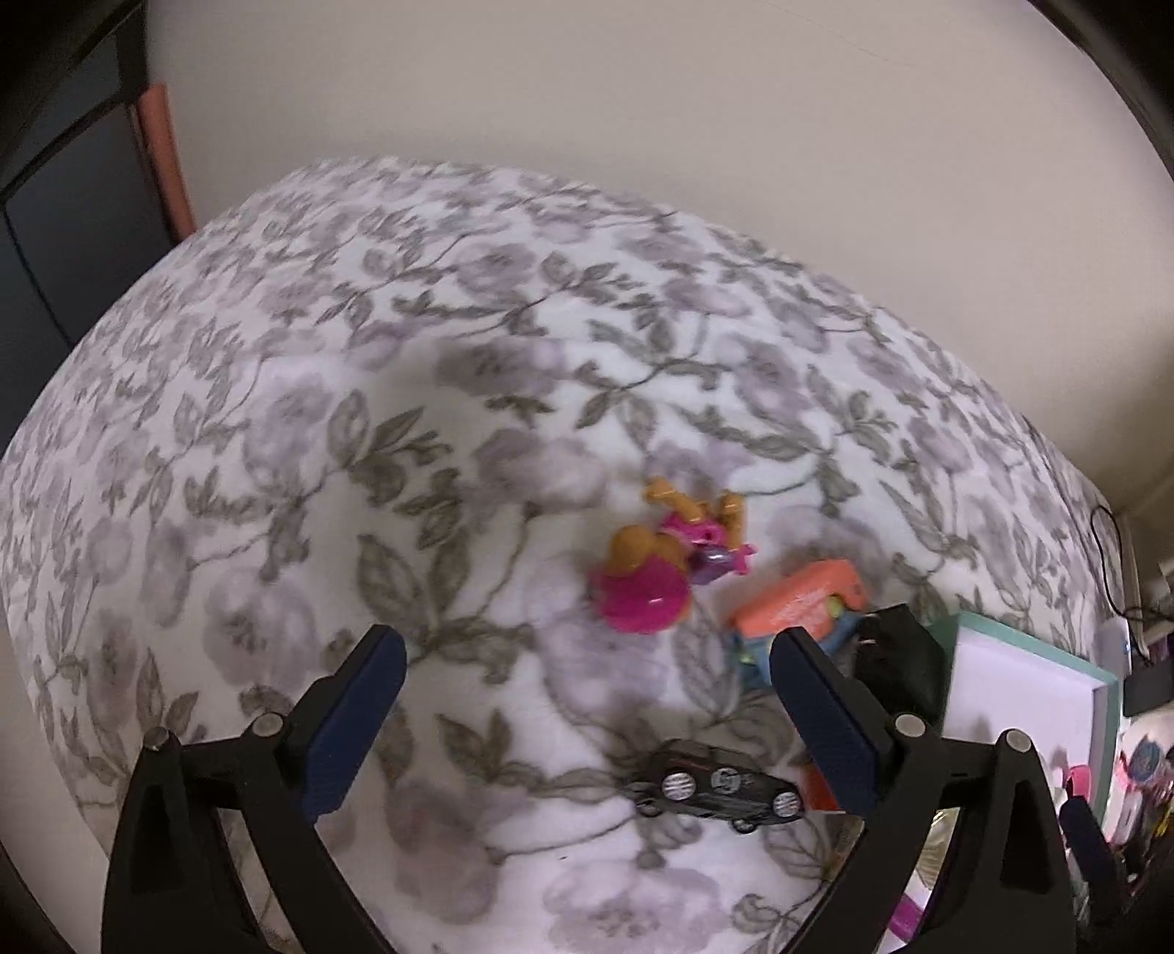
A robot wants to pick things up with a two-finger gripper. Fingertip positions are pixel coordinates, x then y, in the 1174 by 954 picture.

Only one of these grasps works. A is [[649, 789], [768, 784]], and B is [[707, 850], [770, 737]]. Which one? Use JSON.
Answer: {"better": "B", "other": "too_narrow"}

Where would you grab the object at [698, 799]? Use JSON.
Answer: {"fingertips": [[690, 842], [737, 724]]}

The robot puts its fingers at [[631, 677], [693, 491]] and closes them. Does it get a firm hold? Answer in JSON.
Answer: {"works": true}

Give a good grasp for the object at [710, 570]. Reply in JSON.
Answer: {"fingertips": [[618, 488], [715, 619]]}

